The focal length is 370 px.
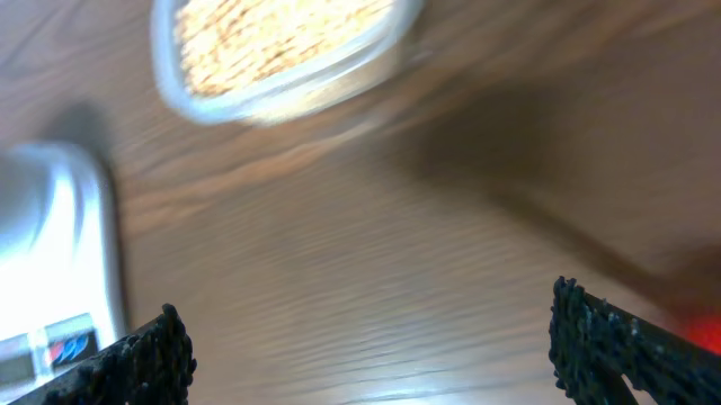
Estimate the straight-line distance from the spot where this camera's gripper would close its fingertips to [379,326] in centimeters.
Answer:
14.4

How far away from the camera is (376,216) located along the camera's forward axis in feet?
0.795

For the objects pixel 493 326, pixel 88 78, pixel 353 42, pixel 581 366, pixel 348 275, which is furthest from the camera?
pixel 88 78

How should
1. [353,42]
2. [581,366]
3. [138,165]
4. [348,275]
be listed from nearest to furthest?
[581,366] < [353,42] < [348,275] < [138,165]

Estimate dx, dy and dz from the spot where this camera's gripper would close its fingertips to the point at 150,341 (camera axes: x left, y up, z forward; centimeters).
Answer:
(4.8, 0.2, -1.0)

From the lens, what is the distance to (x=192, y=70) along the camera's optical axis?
0.762 feet

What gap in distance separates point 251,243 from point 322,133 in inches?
3.82

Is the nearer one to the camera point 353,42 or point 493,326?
point 353,42

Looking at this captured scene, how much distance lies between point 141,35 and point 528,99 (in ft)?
1.161

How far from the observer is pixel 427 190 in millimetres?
234

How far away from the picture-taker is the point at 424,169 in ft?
0.777

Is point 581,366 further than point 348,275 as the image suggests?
No

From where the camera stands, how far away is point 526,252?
0.209 meters

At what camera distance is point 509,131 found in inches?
8.76

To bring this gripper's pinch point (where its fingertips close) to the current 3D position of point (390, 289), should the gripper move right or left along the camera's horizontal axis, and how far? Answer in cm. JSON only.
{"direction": "right", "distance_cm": 2.1}

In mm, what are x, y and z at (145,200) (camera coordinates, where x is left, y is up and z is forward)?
(182, 0, 314)

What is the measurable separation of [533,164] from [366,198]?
10.4cm

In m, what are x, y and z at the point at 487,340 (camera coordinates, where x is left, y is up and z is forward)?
(-0.075, -0.080, 0.209)

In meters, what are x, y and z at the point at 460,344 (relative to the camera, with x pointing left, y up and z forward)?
(-0.060, -0.084, 0.213)

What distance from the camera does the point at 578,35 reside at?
0.218 m

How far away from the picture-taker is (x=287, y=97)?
0.666ft

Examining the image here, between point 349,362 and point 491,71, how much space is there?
0.681ft

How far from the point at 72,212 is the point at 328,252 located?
0.215m

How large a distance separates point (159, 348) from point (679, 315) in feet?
0.755

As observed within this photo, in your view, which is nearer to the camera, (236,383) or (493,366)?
(493,366)

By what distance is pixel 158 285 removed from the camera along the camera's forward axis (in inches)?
11.60

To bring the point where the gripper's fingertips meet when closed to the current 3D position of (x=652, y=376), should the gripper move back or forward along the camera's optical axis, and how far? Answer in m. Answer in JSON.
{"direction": "back", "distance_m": 0.033}
